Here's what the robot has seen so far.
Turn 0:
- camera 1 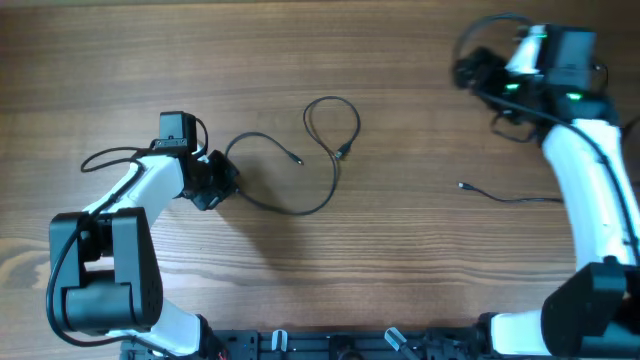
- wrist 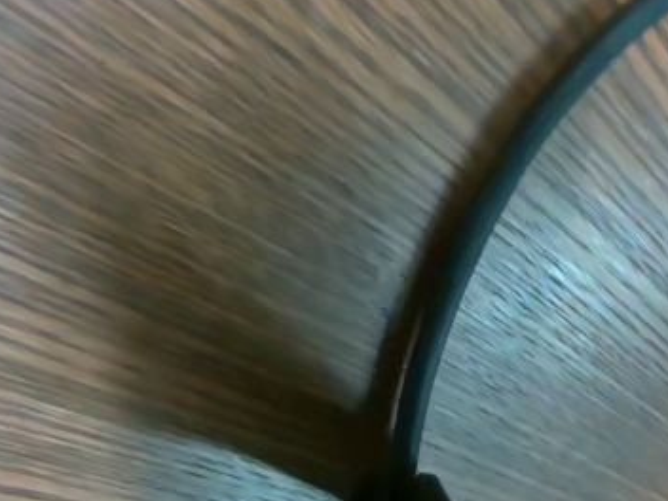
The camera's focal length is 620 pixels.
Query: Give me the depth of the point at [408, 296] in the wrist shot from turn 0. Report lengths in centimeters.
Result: 8.3cm.
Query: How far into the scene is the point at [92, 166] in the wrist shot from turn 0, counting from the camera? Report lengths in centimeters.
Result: 6.5cm.
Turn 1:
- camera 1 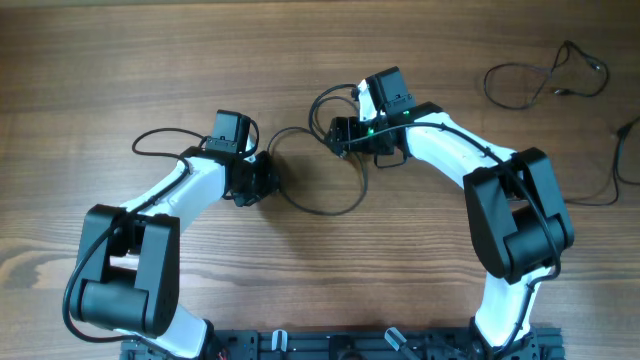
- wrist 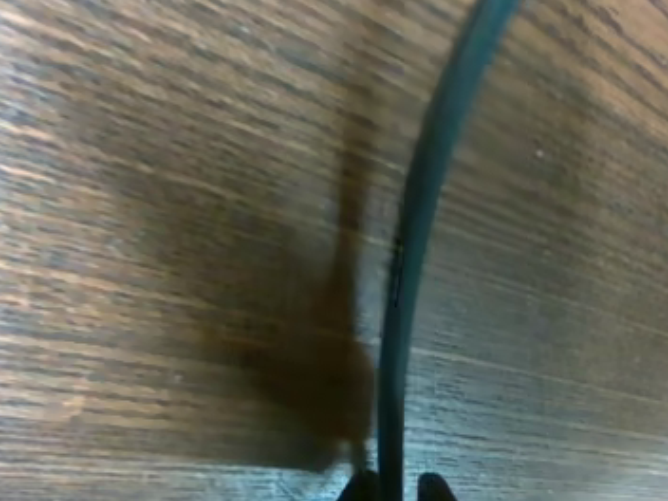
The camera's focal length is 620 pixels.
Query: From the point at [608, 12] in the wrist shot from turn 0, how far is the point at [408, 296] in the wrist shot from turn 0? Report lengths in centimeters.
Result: 4.3cm.
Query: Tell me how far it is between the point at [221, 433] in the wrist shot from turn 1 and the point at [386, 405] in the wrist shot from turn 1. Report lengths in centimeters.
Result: 2.6cm.
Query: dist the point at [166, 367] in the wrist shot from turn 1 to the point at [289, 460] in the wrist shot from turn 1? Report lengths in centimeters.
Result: 2.7cm.
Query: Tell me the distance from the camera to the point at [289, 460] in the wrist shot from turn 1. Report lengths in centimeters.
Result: 9.6cm.
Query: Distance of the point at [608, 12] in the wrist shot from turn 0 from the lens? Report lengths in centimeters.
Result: 7.2cm.
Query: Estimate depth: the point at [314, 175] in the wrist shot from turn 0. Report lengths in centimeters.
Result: 7.2cm.
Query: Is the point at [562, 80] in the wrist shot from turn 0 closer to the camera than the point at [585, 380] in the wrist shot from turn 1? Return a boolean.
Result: True
